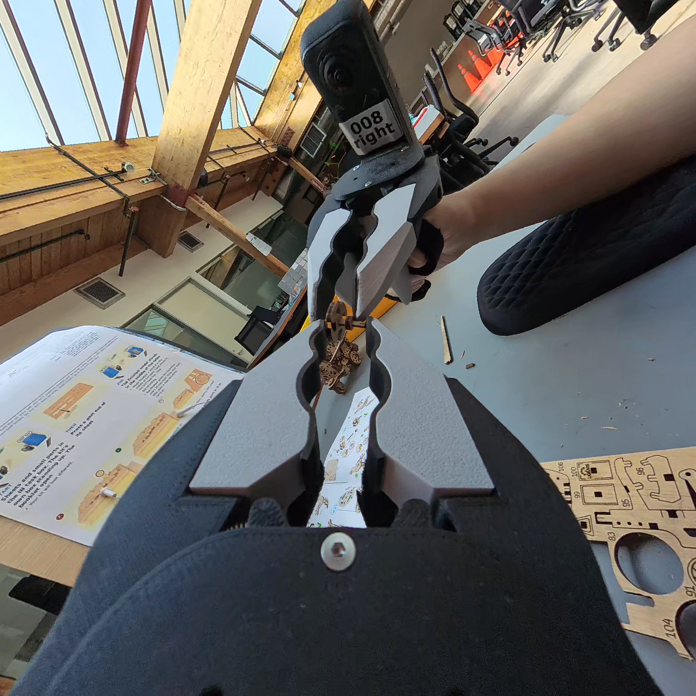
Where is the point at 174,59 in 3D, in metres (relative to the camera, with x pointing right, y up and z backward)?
(-2.920, 4.859, -4.926)

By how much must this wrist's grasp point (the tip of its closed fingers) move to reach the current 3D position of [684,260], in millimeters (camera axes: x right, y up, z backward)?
(221, 43, -39)

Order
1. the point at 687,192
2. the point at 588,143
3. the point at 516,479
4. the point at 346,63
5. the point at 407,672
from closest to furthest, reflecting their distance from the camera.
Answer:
1. the point at 407,672
2. the point at 516,479
3. the point at 346,63
4. the point at 687,192
5. the point at 588,143

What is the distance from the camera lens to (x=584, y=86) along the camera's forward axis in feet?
7.348

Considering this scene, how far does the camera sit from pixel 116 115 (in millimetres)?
4304

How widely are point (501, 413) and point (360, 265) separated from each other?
0.170 meters

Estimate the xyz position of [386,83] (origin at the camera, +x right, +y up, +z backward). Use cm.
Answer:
(2.5, 16.8, -18.5)

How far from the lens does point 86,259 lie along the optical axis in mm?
4276

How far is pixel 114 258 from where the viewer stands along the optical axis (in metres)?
4.587

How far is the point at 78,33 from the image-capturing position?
352.2 centimetres

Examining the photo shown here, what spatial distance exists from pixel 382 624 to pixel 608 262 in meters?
0.274

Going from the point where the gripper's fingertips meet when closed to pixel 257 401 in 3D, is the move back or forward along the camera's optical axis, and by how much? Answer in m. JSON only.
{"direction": "back", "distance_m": 0.066}

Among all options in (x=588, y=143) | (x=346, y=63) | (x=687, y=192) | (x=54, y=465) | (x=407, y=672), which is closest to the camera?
(x=407, y=672)

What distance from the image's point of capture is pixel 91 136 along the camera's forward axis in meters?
4.086

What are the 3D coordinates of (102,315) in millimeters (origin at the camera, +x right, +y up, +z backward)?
(-3390, 443, -4031)

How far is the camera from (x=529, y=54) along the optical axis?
4.114 m

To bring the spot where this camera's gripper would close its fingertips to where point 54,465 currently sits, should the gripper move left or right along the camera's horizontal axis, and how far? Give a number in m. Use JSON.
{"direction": "left", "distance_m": 0.373}

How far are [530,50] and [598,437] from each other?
6.494 metres

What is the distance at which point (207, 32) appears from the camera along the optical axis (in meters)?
3.273

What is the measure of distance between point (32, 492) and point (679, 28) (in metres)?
0.749

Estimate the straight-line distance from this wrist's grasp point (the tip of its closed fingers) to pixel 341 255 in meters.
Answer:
0.065

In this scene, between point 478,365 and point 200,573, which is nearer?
point 200,573

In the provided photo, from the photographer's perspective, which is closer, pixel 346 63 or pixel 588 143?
pixel 346 63

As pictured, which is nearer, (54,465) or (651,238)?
(651,238)

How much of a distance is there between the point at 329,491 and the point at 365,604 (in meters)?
0.327

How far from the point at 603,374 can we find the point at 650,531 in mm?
95

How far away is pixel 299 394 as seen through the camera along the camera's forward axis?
0.292ft
